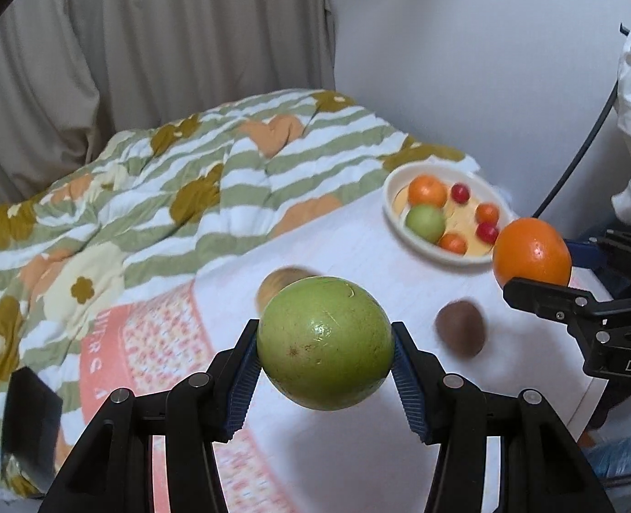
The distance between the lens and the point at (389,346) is 9.5 centimeters.
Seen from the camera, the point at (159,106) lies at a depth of 103.4 centimeters.
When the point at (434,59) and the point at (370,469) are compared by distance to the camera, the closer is the point at (370,469).
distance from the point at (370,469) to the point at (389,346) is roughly 19.6 centimeters
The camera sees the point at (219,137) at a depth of 87.7 centimeters.
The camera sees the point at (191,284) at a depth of 34.1 centimeters.
